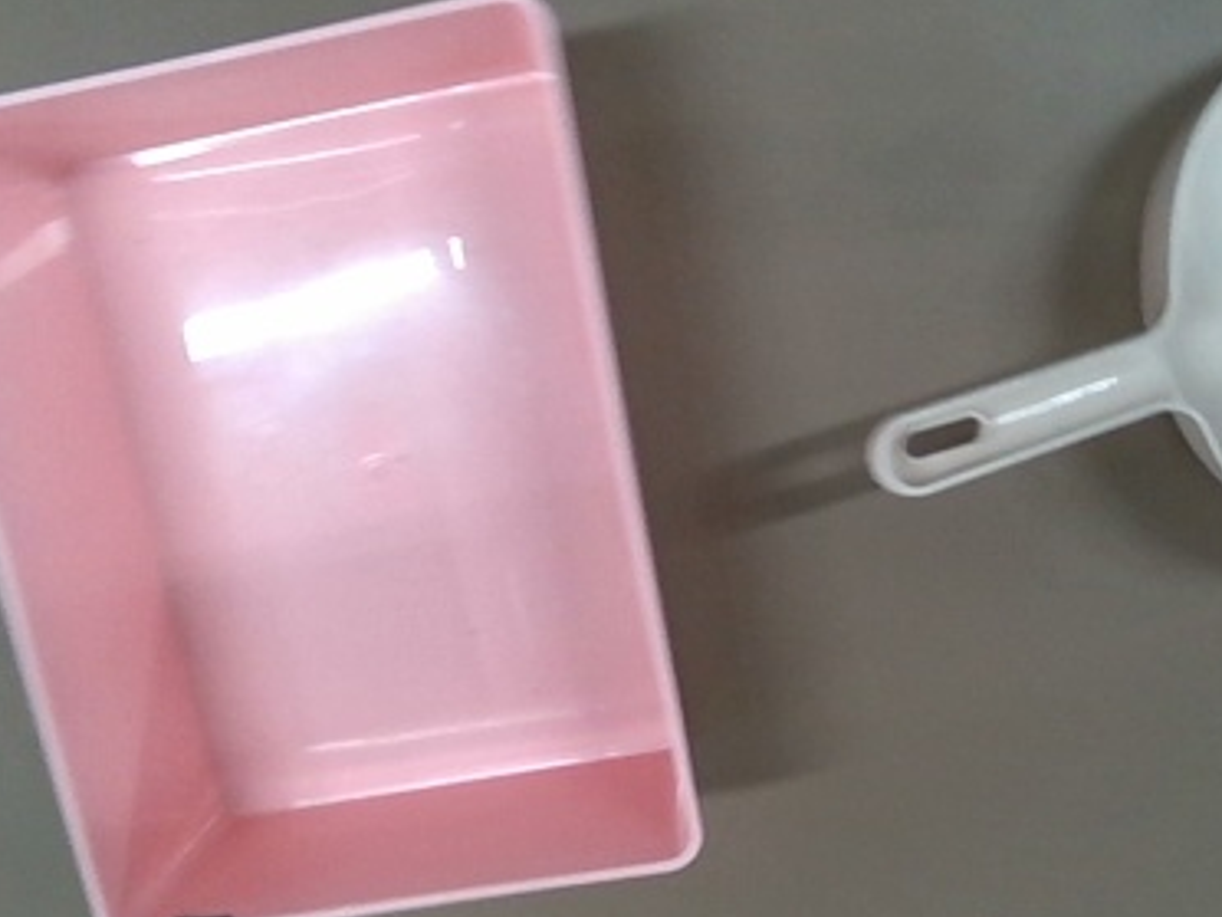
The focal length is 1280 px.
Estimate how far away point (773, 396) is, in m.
0.549
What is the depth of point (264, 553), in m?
0.567
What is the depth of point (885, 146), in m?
0.530
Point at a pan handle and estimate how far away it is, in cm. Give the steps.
Location: (987, 428)
Edges: (873, 467), (1169, 368)
Size in pixels = sqrt((1169 - 873)**2 + (467 - 368)**2) = 312 px
Physical size ~ 12.3 cm
Depth = focal length * physical size / size in pixels = 1280 * 12.3 / 312 = 50.5 cm
